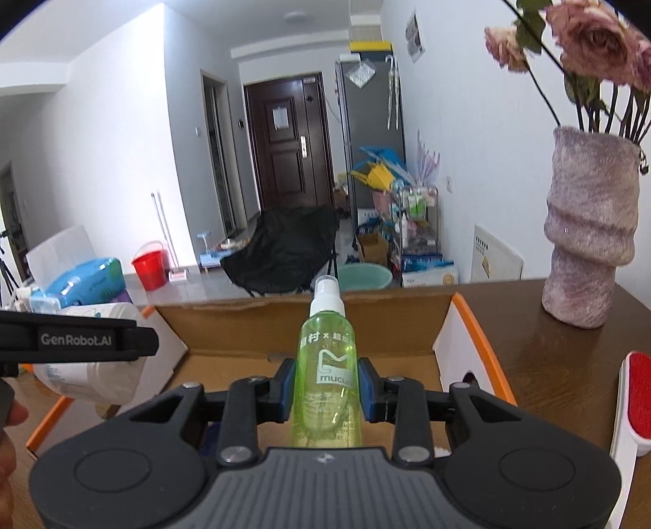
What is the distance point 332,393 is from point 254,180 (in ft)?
15.193

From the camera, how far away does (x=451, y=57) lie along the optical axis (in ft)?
3.431

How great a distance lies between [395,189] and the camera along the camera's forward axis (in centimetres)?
194.7

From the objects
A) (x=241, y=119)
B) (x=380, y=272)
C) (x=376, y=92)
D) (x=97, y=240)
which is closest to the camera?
(x=380, y=272)

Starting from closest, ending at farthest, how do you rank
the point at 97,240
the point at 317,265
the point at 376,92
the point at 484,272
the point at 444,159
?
the point at 484,272, the point at 317,265, the point at 444,159, the point at 376,92, the point at 97,240

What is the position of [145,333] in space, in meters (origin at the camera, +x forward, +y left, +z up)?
(0.135, 0.093, -0.020)

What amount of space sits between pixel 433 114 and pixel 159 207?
2.278m

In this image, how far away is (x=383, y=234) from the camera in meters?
2.269

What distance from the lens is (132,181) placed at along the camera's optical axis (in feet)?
7.258

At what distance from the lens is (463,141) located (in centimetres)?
119.8

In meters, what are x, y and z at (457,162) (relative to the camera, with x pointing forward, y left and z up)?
(1.326, -0.659, 0.660)

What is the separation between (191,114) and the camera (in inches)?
93.58

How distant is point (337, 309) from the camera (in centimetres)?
16.0

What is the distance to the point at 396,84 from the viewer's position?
2186 millimetres

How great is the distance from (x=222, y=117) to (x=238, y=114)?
39.0cm

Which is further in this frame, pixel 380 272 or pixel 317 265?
pixel 380 272

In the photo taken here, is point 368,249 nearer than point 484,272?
No

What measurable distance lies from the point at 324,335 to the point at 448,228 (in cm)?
168.1

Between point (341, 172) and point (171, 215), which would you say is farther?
point (341, 172)

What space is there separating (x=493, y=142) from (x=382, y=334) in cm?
105.2

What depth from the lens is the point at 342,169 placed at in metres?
4.189

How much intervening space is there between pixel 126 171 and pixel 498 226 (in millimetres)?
2882

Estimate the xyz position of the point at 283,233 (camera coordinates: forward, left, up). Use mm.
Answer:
(1590, 234, 321)
